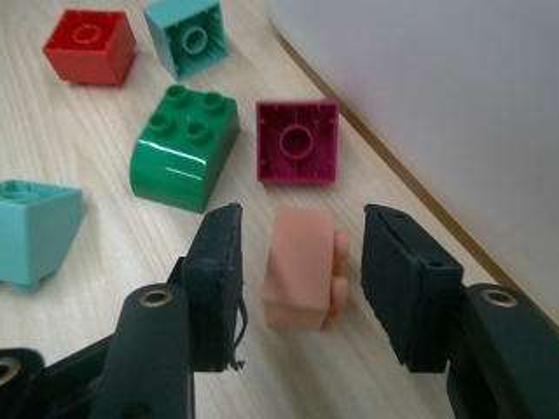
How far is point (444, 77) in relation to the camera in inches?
4.38

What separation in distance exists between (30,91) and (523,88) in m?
0.213

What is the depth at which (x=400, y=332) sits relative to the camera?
79 millimetres

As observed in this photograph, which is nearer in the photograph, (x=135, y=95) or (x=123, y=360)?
(x=123, y=360)

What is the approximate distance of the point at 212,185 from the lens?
0.158m

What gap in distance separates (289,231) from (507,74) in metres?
0.070

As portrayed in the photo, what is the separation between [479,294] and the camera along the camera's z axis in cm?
6.9

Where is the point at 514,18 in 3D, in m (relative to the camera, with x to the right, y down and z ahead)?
(0.052, -0.042, 0.085)

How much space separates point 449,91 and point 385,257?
0.059 meters

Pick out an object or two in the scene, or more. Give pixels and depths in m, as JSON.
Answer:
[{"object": "table", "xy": [6, 112], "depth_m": 0.184}, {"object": "pink brick", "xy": [303, 267], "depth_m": 0.112}, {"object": "white bin", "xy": [493, 123], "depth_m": 0.104}]

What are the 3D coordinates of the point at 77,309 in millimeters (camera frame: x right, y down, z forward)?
(-74, 37, 136)

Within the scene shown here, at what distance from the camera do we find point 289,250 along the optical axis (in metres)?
0.115

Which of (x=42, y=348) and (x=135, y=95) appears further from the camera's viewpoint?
(x=135, y=95)

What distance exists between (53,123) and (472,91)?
179 mm

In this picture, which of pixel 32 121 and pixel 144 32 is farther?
pixel 144 32

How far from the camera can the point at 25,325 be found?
0.439 feet

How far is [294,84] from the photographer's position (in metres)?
0.191

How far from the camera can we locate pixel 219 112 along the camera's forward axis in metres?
0.156
